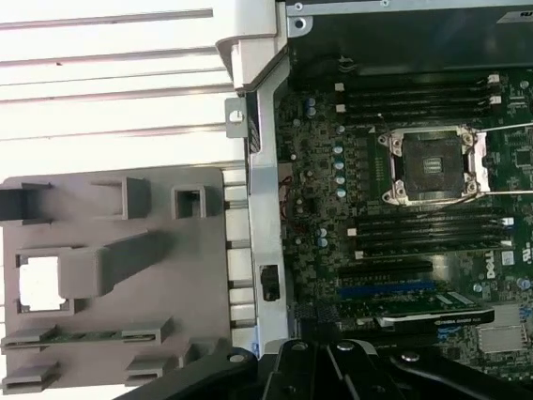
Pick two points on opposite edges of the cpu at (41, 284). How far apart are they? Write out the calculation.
Real span ≈ 4.9 cm
Edge pixels: (39, 258), (43, 310)
Span in the image = √((43 - 39)² + (310 - 258)²) = 52 px
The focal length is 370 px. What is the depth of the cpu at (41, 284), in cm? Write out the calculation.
Distance = focal length × real span / span in the image = 370 × 4.9 / 52 = 34.9 cm
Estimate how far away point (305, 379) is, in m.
0.09
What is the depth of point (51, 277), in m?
0.34
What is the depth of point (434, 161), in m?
0.36
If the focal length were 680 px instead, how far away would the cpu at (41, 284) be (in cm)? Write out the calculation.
Distance = focal length × real span / span in the image = 680 × 4.9 / 52 = 64.1 cm
